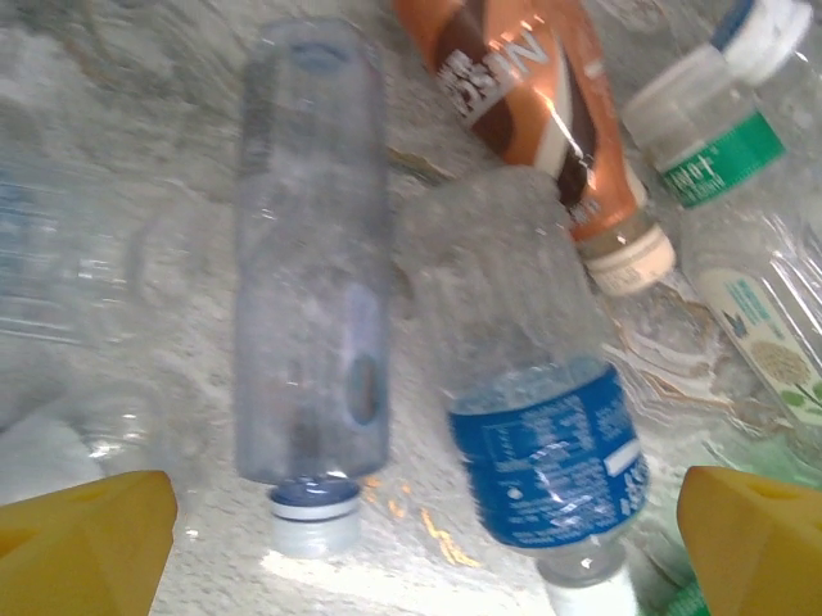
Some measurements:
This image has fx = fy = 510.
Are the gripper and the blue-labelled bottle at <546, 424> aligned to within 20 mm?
No.

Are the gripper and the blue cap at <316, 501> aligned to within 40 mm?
No.

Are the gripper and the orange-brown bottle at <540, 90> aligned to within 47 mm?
No.

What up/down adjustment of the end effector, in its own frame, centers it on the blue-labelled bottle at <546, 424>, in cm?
It's 2.7 cm down.

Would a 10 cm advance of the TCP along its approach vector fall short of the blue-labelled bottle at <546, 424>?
No.

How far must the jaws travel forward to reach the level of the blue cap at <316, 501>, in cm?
Approx. 5.4 cm.

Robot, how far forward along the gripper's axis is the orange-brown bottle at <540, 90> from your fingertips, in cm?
The orange-brown bottle at <540, 90>: 11.7 cm.

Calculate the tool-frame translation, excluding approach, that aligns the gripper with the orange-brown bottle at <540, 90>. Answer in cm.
Move the gripper 3.9 cm right and 6.5 cm up.

